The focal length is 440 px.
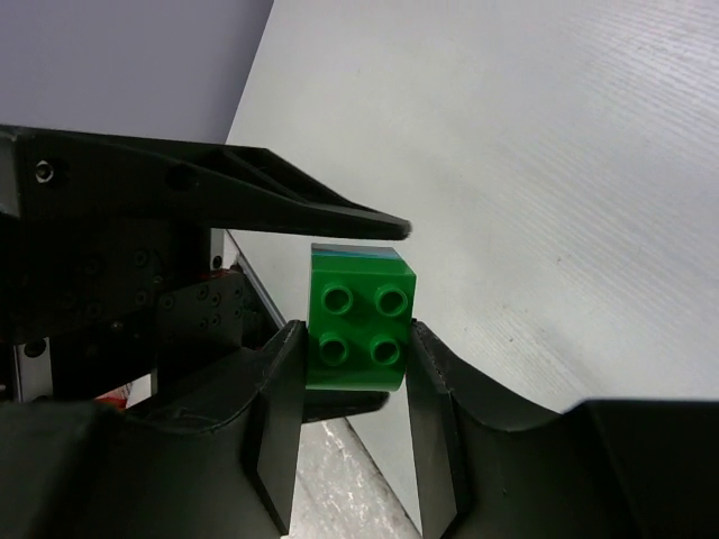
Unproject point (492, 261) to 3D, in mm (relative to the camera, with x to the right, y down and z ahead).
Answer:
(105, -5, 340)

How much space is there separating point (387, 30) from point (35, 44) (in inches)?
16.37

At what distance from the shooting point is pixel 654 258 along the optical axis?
261 mm

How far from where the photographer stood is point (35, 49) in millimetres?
516

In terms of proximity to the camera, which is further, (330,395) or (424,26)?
(424,26)

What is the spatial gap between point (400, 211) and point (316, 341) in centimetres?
29.1

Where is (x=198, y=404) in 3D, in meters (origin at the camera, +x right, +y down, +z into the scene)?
(-0.028, 0.024, 0.078)

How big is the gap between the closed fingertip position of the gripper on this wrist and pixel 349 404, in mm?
39

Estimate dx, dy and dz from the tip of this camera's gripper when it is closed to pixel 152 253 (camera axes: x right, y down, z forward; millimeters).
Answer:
(-74, -26, 10)

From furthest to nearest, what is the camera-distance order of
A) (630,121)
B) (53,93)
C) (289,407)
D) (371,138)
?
1. (53,93)
2. (371,138)
3. (630,121)
4. (289,407)

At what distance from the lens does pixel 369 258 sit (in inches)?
5.77

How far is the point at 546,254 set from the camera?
309mm

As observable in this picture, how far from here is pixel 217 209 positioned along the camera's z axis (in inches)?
5.35

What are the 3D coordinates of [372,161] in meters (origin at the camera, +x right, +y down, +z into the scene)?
(0.017, -0.105, 0.438)

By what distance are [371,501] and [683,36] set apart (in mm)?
438

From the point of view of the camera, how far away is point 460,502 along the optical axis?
0.215ft

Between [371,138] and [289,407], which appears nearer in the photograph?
[289,407]

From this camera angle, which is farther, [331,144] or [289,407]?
[331,144]

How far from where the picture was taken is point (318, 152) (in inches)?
19.76

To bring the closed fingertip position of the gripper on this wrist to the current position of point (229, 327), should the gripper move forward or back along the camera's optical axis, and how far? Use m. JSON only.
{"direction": "forward", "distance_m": 0.055}

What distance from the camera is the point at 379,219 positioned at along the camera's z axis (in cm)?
15.4

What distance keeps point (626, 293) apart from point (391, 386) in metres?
0.208

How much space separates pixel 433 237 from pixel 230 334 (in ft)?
0.736

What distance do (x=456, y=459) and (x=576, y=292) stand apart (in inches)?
10.34

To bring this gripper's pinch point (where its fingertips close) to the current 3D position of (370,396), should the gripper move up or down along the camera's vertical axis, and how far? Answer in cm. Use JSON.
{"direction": "down", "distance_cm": 3.0}

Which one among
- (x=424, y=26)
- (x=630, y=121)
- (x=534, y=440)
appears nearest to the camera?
(x=534, y=440)

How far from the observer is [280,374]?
0.098 m
